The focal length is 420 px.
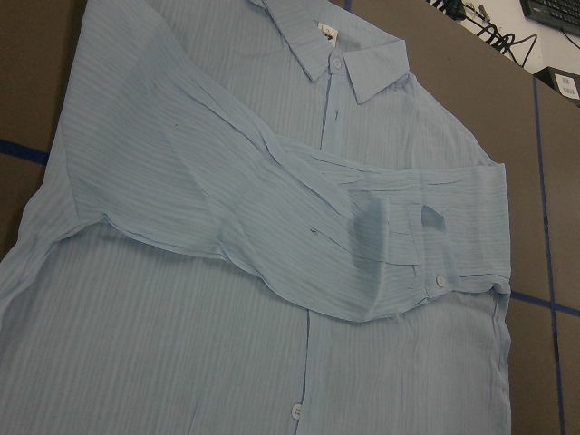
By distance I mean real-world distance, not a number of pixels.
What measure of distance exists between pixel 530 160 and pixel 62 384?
688 mm

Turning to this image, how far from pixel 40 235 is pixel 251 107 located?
0.722 feet

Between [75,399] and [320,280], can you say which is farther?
[320,280]

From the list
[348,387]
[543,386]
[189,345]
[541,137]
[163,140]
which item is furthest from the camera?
[541,137]

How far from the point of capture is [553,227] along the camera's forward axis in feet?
2.145

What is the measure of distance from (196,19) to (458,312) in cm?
42.7

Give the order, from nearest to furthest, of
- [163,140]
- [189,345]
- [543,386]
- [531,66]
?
[189,345], [163,140], [543,386], [531,66]

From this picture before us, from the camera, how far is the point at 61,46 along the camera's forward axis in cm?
33.6

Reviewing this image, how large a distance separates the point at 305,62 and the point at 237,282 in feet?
0.841

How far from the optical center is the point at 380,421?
40.5 cm

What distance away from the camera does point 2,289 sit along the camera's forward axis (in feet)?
0.892

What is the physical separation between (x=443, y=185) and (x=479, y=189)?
0.224 feet

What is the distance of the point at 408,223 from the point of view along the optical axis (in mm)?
486

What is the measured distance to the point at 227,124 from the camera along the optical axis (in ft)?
1.296

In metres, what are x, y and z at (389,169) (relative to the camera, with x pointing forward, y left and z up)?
(0.495, -0.116, 0.060)

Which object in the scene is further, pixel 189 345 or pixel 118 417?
pixel 189 345

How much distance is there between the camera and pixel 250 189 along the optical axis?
38.6cm

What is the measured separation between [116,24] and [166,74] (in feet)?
0.189

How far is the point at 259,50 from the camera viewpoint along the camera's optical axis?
0.438 m

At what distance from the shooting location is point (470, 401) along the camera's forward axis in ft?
1.547

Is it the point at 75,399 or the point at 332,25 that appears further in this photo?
the point at 332,25

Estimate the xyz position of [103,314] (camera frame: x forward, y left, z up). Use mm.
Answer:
(305, 135, -69)

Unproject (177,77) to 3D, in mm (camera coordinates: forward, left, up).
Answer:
(381, 102, 129)
